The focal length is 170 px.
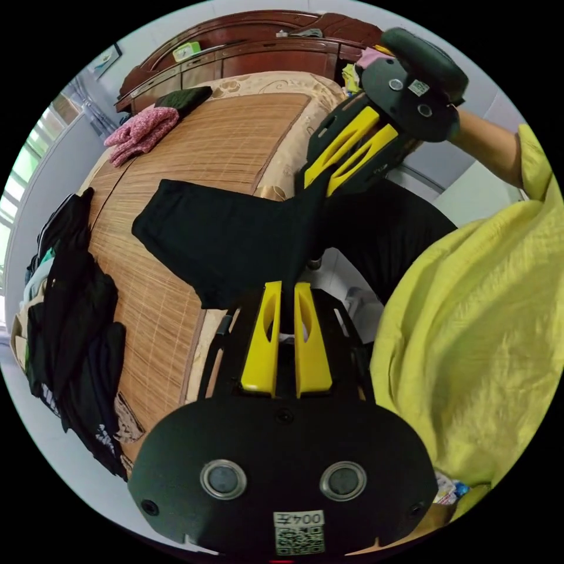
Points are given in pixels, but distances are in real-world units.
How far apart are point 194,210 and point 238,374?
0.334 m

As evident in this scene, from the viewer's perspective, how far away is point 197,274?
0.875 ft

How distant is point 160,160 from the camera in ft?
1.182

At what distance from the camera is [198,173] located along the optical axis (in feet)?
1.072

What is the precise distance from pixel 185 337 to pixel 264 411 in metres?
0.282

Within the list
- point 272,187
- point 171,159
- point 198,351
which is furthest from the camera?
point 171,159

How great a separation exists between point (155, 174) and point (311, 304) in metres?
0.602

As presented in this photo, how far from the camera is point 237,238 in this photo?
26.7 centimetres

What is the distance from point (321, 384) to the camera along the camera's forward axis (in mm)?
61

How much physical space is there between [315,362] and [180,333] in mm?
290

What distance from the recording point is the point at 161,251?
0.915 ft

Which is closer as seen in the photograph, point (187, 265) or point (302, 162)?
point (187, 265)

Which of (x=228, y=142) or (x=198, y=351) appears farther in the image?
(x=228, y=142)

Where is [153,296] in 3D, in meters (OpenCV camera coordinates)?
(-0.270, 0.021, 0.283)

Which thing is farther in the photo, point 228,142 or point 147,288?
point 228,142

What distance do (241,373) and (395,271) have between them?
30.9 centimetres

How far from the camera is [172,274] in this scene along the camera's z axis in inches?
11.19

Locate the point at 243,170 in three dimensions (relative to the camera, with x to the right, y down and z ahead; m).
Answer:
(-0.089, -0.261, 0.314)

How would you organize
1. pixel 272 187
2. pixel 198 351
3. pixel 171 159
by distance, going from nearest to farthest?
pixel 198 351 → pixel 272 187 → pixel 171 159

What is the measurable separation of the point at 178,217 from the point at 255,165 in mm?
205

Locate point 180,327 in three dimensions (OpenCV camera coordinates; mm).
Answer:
(-192, 75, 269)

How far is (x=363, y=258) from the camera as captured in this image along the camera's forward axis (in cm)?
29.5

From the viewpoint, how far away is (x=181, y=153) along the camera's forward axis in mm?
355
